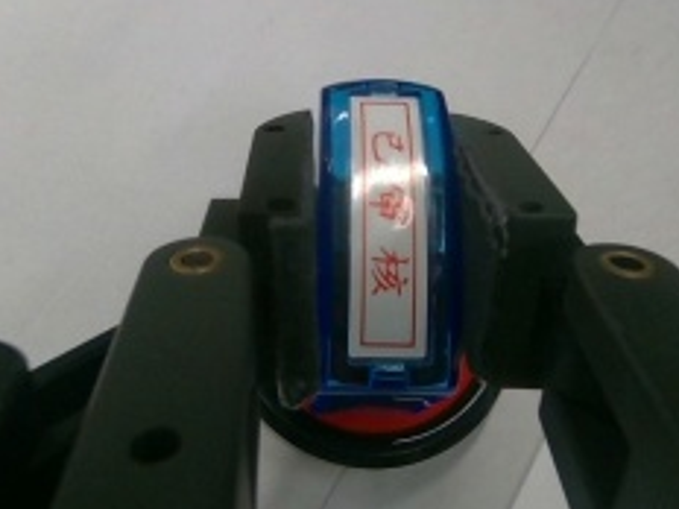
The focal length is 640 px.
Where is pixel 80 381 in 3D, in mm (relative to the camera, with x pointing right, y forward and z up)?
(-30, 74, -15)

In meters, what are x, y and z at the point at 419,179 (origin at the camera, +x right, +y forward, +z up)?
(0.012, 0.092, 0.011)

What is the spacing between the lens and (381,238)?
0.09 metres

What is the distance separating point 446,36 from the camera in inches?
7.67

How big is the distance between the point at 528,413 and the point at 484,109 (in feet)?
0.29

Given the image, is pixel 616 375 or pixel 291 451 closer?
pixel 616 375

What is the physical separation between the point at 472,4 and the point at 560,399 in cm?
15.5

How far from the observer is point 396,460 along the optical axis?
137 mm

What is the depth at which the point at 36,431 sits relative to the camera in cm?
6.5

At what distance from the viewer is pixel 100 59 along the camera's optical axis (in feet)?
0.58

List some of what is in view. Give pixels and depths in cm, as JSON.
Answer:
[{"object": "blue stamp", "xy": [387, 253], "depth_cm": 9.1}]

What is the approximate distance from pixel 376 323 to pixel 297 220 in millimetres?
21

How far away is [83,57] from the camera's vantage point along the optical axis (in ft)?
0.58

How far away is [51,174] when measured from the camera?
6.40 inches

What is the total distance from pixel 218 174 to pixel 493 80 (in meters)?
0.09

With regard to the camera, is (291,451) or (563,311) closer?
(563,311)

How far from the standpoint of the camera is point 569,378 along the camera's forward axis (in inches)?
3.17

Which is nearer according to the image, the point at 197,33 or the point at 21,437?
the point at 21,437
